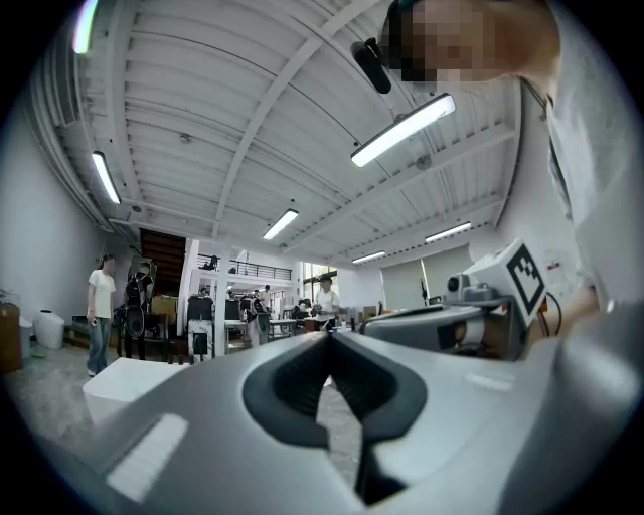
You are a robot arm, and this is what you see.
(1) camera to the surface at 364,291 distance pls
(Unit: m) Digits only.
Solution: 5.709
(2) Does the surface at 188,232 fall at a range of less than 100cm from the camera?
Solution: no
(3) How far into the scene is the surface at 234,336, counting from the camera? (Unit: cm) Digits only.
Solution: 311.2
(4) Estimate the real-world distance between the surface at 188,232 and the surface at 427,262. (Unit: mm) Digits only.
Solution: 6803
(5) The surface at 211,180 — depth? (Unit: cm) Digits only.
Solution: 178.7
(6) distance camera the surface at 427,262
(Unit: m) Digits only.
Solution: 4.664
